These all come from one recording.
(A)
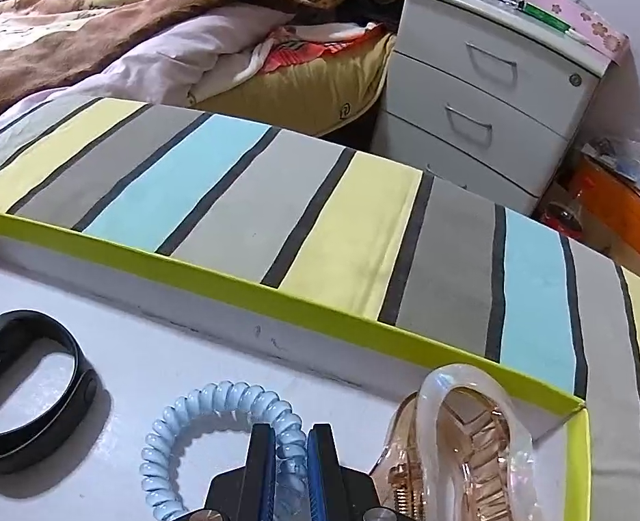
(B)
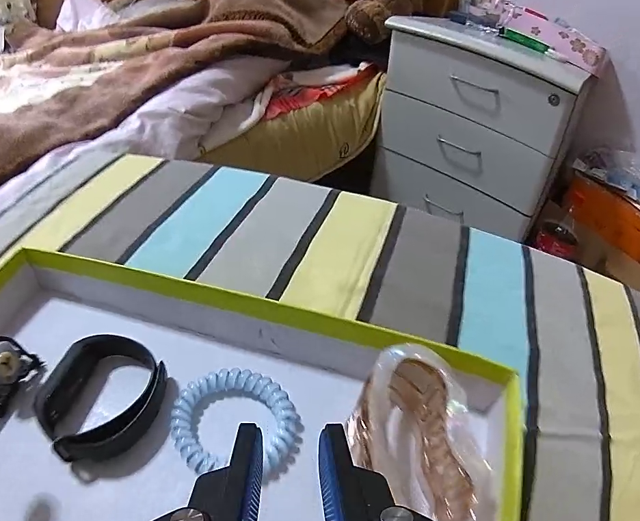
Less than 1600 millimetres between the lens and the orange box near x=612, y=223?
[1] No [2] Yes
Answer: [2] Yes
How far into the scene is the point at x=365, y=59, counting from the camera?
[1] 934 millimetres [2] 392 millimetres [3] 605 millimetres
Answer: [1] 934 millimetres
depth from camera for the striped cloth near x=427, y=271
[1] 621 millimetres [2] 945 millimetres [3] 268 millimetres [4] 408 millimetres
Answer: [3] 268 millimetres
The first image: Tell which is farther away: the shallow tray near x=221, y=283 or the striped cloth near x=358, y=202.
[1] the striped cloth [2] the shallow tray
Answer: [1] the striped cloth
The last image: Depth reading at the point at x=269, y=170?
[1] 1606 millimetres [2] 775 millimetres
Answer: [2] 775 millimetres
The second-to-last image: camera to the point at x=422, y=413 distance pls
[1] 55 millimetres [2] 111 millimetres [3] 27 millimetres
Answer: [2] 111 millimetres
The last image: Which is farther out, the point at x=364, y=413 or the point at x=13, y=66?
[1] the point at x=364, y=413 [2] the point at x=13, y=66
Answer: [2] the point at x=13, y=66
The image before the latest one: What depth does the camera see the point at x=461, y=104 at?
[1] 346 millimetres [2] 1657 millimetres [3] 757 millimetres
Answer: [3] 757 millimetres
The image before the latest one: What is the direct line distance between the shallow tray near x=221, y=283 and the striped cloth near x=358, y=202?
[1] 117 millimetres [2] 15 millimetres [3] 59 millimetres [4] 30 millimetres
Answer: [1] 117 millimetres
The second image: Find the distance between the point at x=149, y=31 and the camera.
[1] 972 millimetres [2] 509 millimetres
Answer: [1] 972 millimetres
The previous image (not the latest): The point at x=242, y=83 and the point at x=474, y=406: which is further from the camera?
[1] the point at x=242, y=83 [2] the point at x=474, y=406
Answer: [1] the point at x=242, y=83
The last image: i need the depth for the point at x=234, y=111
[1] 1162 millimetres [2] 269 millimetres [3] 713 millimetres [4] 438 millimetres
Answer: [3] 713 millimetres
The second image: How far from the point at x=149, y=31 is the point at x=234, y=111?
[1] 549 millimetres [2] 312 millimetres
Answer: [1] 549 millimetres
